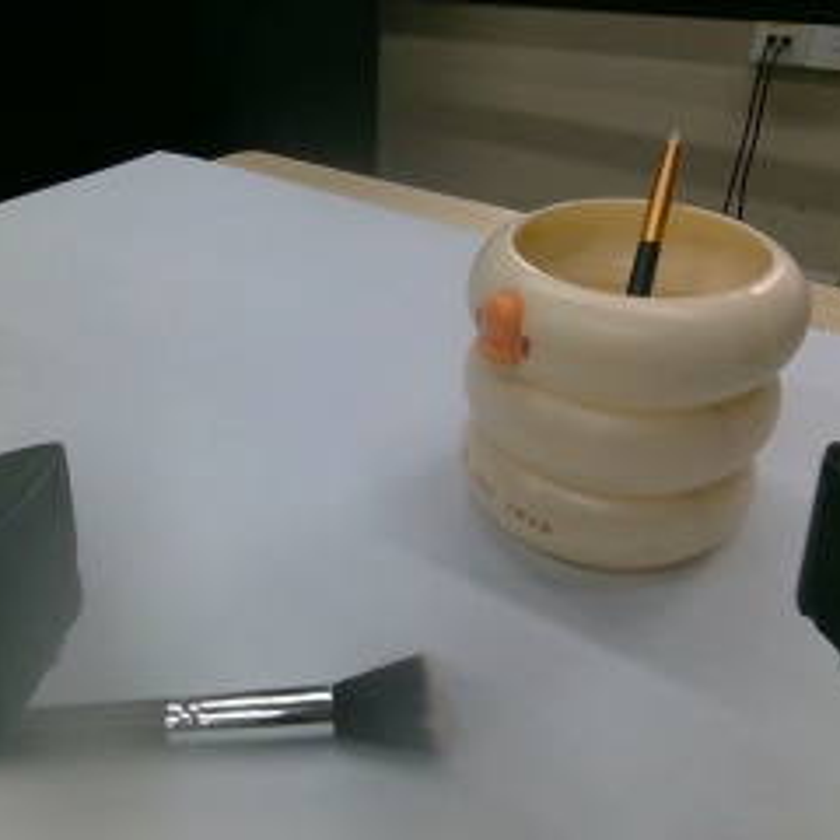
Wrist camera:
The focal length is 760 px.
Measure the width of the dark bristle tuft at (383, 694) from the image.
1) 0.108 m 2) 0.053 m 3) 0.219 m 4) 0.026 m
4
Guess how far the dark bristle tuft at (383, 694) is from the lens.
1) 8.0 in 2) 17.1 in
1
